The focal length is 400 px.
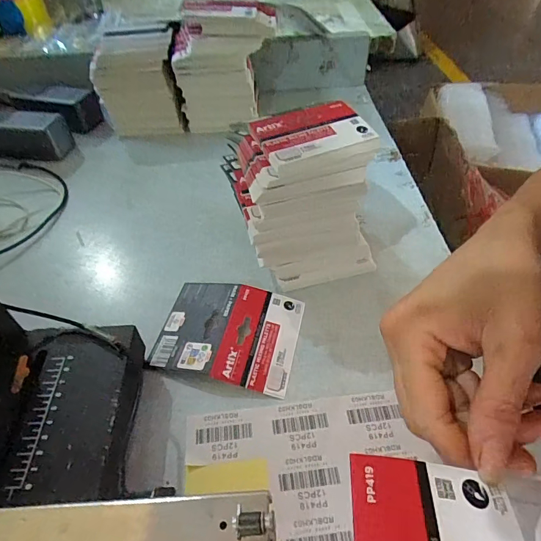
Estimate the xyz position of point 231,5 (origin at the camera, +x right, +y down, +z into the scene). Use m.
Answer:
(-0.054, -0.370, 0.558)

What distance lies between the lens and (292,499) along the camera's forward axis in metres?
0.280

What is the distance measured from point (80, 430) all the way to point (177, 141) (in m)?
0.464

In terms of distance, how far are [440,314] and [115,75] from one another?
55.8cm

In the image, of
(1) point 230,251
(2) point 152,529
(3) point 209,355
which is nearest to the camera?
(2) point 152,529

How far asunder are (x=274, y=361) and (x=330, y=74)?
1.863ft

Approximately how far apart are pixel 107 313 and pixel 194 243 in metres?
0.123

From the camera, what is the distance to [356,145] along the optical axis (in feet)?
1.149

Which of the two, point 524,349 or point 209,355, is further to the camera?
point 209,355

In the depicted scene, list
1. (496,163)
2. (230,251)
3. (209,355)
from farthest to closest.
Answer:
(496,163) > (230,251) > (209,355)

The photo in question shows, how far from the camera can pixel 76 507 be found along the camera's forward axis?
0.185 meters

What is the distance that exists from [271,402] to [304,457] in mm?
49

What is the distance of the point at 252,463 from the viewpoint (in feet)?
0.974

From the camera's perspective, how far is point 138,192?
0.536 metres

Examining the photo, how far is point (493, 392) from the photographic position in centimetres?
16.4

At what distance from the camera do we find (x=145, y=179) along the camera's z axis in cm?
55.2

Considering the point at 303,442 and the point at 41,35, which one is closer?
the point at 303,442

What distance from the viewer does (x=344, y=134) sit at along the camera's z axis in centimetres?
36.0

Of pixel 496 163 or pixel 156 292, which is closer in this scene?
pixel 156 292

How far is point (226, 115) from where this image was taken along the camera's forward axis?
603 millimetres

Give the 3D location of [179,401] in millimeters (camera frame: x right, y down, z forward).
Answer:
(-75, 108, 329)

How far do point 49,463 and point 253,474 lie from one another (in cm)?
13.7

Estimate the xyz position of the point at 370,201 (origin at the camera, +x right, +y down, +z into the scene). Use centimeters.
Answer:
(12.2, -8.5, 48.9)
